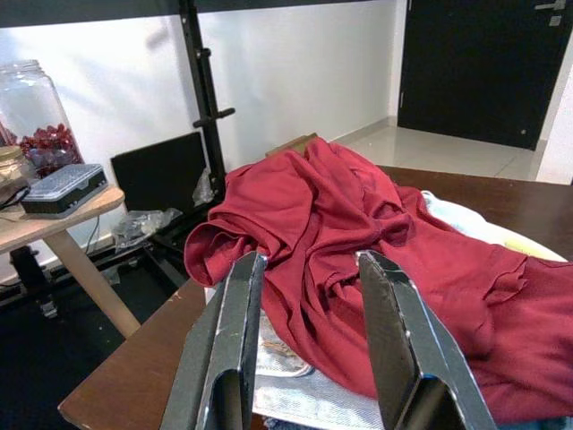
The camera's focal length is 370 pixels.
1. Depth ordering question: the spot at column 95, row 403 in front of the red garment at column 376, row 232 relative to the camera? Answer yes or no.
no
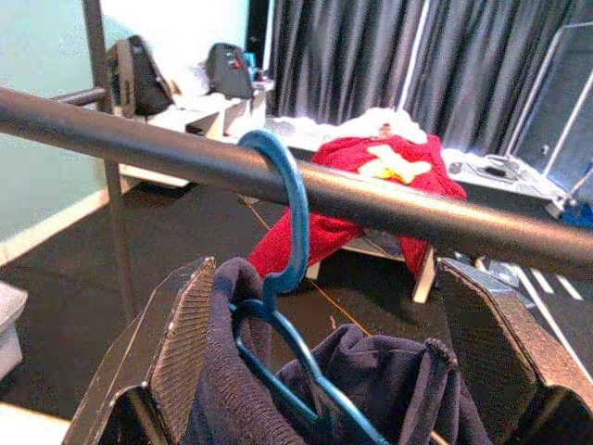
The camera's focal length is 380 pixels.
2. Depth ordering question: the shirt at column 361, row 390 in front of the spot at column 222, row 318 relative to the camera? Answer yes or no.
no
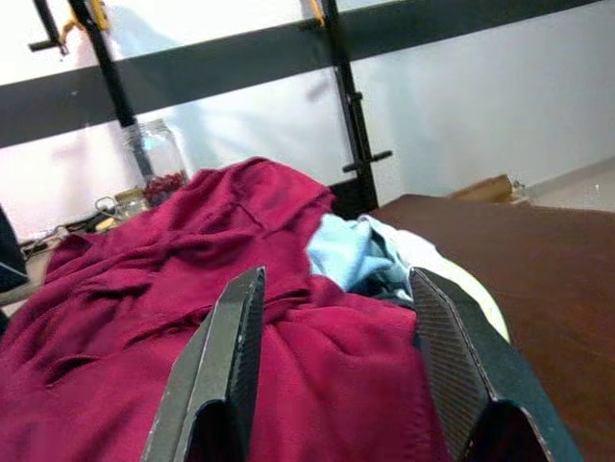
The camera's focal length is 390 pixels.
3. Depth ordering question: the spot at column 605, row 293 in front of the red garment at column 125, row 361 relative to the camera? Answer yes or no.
no
